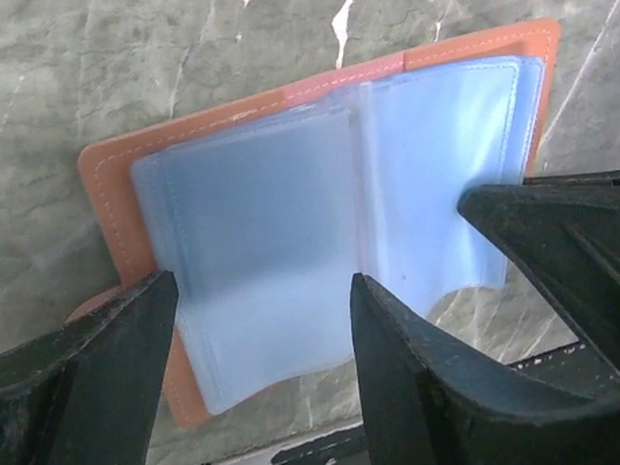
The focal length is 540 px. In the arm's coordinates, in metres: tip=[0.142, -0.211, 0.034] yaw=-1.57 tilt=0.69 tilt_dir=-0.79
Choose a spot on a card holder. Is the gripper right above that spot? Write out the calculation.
Card holder: at (303, 196)
Spot straight below the gripper: (262, 266)
Error right in the image ≈ 0.014 m
Error up in the image ≈ 0.020 m
Image right, in the arm's axes = (cos(yaw), sin(yaw)) = (cos(-1.57), sin(-1.57)) = (0.001, -1.000)
Image up, in the arm's axes = (-sin(yaw), cos(yaw)) = (1.000, 0.001)
Move = error right * image right + error up * image up = 0.014 * (0.001, -1.000) + 0.020 * (1.000, 0.001) = (0.020, -0.014) m
New position = tip + move = (0.142, -0.211) + (0.020, -0.014) = (0.162, -0.225) m
Length of the move = sqrt(0.020^2 + (-0.014)^2) = 0.024 m
Lined up (within 0.02 m)? 0.024 >= 0.02, so no
